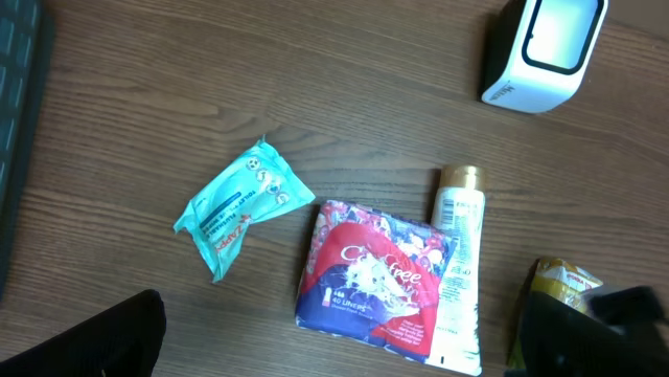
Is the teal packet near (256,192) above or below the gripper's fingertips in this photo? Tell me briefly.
In the photo, the teal packet near (256,192) is above the gripper's fingertips.
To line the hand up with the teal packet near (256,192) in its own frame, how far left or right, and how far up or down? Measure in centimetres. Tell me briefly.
Move the gripper 7.6 cm left and 7.4 cm down.
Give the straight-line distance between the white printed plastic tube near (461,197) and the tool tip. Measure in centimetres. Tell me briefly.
Distance is 27.7 cm.
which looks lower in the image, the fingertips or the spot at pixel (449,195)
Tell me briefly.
In the image, the fingertips appear lower than the spot at pixel (449,195).
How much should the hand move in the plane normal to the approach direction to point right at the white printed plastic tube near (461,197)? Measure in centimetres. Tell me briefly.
Shift 12.7 cm right and 8.4 cm down.
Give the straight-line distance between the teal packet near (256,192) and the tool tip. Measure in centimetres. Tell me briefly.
Distance is 24.8 cm.
